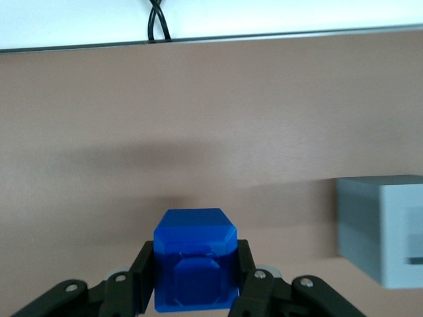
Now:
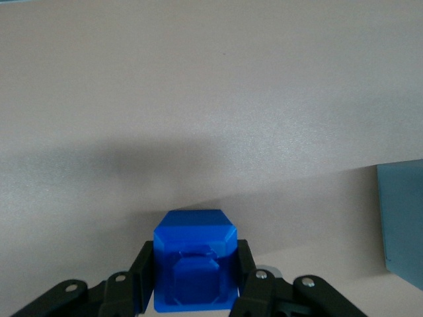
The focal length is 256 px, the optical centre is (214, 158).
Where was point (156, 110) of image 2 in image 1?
[181, 128]
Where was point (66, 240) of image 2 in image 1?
[113, 213]
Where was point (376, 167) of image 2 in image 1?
[336, 179]
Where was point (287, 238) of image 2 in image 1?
[267, 225]
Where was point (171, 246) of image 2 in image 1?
moved
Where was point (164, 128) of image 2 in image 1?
[186, 141]
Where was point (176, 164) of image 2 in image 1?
[192, 167]
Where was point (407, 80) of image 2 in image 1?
[363, 118]
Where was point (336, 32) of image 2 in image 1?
[313, 80]
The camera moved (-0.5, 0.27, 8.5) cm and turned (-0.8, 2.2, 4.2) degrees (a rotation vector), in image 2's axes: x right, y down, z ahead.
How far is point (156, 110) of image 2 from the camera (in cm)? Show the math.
In image 1: (181, 128)
Lens distortion: small
Without the rotation = (181, 128) rotated by (0.8, -2.2, -4.2) degrees = (169, 127)
Shift in y = 127 - 110 = 17 px
Pixels from centre = 127 - 158 = -31 px
Depth = (focal length * move down - pixels from centre * move ahead) / shift = (256 * 0.27 - (-31) * 8.5) / 17 = (69.12 - (-263.5)) / 17 = 332.62 / 17 = 19.6 cm
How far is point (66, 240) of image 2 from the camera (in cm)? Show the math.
In image 1: (113, 213)
Lens distortion: small
Without the rotation = (113, 213) rotated by (0.8, -2.2, -4.2) degrees = (106, 218)
Shift in x = 106 - 66 = 40 px
Pixels from centre = 106 - 214 = -108 px
Depth = (focal length * move right - pixels from centre * move ahead) / shift = (256 * (-0.5) - (-108) * 8.5) / 40 = (-128 - (-918)) / 40 = 790 / 40 = 19.8 cm
